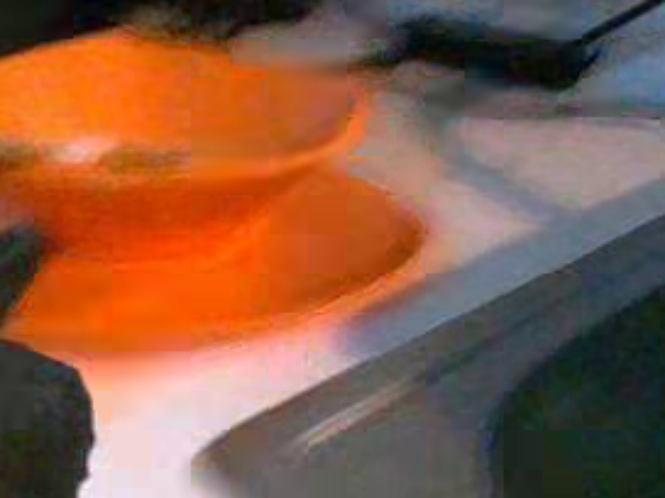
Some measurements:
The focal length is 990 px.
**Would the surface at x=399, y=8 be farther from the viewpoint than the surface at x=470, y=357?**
yes

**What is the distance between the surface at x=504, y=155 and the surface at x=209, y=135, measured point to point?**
Around 17.0 centimeters.

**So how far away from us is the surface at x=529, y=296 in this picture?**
About 40.2 centimeters.

